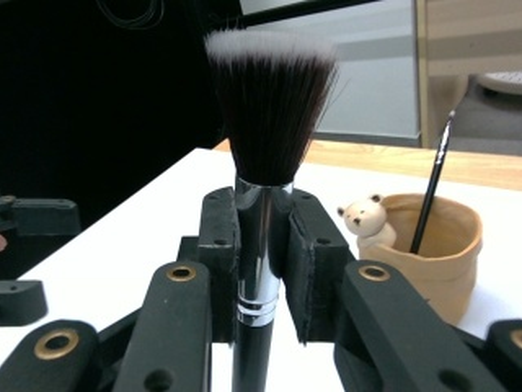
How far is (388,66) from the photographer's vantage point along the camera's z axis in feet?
4.560

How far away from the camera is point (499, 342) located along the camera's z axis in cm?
5.9

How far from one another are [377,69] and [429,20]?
0.750 ft

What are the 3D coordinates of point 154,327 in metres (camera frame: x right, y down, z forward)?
(-0.017, 0.020, 0.053)

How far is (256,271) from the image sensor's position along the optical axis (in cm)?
9.4

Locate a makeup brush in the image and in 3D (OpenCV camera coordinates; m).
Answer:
(266, 129), at (0.001, -0.014, 0.077)

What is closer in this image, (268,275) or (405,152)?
(268,275)

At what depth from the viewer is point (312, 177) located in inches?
18.66

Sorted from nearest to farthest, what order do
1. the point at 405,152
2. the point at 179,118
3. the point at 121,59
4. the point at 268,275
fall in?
the point at 268,275 → the point at 405,152 → the point at 121,59 → the point at 179,118

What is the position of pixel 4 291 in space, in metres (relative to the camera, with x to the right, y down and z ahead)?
(-0.118, 0.044, 0.151)

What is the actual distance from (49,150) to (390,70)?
1.271 meters

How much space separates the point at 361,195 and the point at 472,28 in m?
1.119

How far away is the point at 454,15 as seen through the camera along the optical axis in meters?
1.219

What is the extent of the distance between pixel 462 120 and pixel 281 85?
1.845 meters

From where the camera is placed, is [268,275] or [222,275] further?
[268,275]

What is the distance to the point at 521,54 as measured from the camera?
1197 mm

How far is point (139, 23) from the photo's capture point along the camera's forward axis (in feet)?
4.351

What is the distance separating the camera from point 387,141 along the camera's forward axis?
158.0 cm
